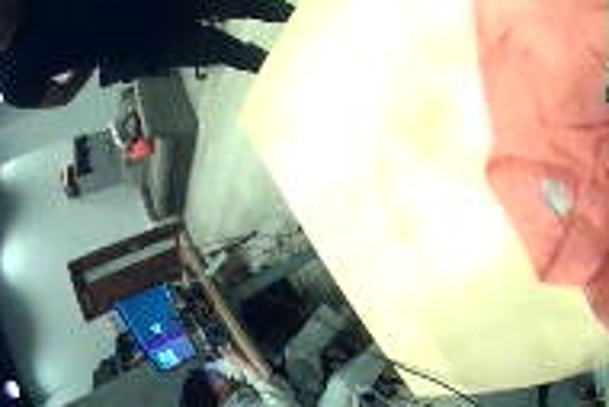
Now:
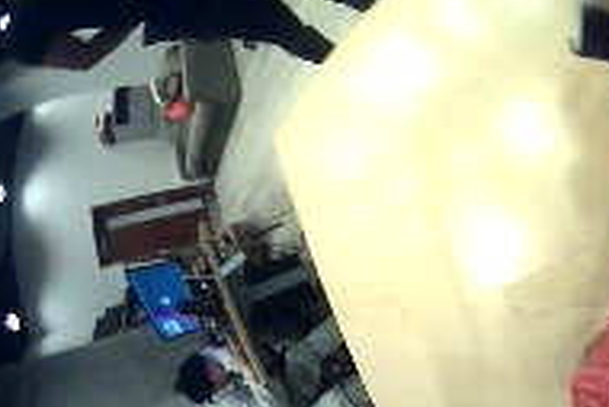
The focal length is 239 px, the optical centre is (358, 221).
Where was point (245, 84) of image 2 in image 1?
[200, 113]
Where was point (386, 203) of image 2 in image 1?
[328, 121]
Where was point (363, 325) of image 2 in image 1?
[335, 232]
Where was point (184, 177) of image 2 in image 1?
[153, 219]
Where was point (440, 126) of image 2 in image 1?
[349, 60]
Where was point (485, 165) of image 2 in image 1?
[377, 70]
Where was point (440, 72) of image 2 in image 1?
[343, 31]
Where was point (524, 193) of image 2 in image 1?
[401, 75]
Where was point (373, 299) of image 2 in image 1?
[336, 202]
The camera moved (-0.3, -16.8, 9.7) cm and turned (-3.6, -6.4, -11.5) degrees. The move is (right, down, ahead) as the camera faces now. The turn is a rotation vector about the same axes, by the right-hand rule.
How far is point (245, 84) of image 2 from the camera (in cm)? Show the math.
Same point in image 1: (200, 113)
Lens distortion: too large to triangulate
Depth by eye ≈ 215.3 cm
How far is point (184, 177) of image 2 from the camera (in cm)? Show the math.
Same point in image 1: (153, 219)
Lens distortion: too large to triangulate
Depth by eye ≈ 338.6 cm
